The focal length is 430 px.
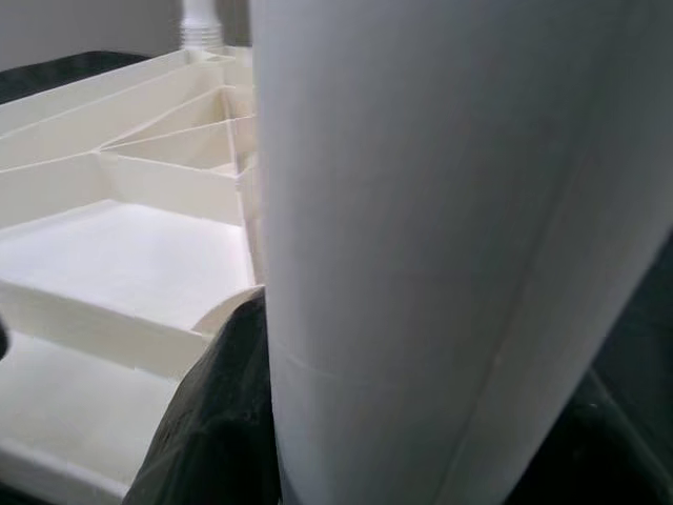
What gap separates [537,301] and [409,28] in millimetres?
37

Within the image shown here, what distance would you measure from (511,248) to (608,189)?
13 mm

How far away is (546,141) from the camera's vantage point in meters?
0.046

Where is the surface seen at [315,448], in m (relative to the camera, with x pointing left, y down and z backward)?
(0.003, 0.027, -0.057)

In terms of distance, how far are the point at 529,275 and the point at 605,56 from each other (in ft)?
0.082

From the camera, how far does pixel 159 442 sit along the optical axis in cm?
5.8

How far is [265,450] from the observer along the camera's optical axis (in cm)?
5.7

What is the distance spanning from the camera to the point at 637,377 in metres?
0.064

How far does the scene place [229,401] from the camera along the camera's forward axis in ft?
0.192

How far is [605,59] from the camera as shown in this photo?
42 mm

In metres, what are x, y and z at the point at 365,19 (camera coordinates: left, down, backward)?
(-0.003, -0.023, -0.043)

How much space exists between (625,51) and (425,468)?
0.054 metres

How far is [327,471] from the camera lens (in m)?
0.058

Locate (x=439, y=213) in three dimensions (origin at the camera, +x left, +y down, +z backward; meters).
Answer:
(-0.012, -0.004, -0.050)

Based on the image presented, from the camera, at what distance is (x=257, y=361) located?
0.064 m

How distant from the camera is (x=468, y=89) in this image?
0.145 feet
